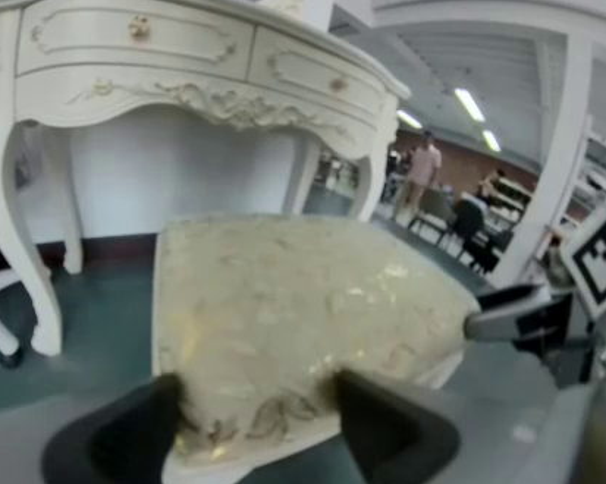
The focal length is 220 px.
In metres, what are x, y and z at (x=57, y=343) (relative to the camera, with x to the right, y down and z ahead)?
(-0.566, 0.230, 0.288)

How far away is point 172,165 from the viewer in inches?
27.06

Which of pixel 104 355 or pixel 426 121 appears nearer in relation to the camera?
pixel 104 355

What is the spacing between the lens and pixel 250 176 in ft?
2.94

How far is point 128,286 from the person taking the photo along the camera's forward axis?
57.6cm

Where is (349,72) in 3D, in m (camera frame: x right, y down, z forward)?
(0.120, -0.384, 0.456)

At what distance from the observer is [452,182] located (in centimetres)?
594.8

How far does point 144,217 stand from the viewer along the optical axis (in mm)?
702

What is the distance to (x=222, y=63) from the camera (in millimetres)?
325

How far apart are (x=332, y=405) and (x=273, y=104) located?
48.2 cm

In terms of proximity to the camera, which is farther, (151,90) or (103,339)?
(103,339)

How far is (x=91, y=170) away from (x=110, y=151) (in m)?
0.09

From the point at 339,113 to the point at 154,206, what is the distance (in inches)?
27.03

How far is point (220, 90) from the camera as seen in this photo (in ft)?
1.12

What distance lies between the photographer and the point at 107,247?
0.64 metres

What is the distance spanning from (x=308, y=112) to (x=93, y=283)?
0.82m

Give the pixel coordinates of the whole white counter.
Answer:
[184, 46]

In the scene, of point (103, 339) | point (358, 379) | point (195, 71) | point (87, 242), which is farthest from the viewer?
point (87, 242)
